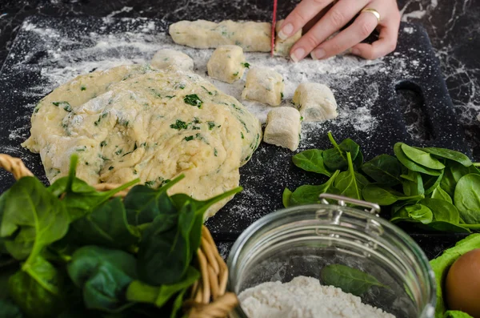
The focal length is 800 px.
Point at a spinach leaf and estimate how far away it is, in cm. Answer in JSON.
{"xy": [166, 248], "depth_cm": 42.6}
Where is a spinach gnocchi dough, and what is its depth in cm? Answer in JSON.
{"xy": [146, 130], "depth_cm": 60.0}
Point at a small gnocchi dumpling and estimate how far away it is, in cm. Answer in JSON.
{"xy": [283, 127], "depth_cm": 62.7}
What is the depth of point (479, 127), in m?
0.700
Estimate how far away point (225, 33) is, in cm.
72.6
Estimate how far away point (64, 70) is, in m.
0.703
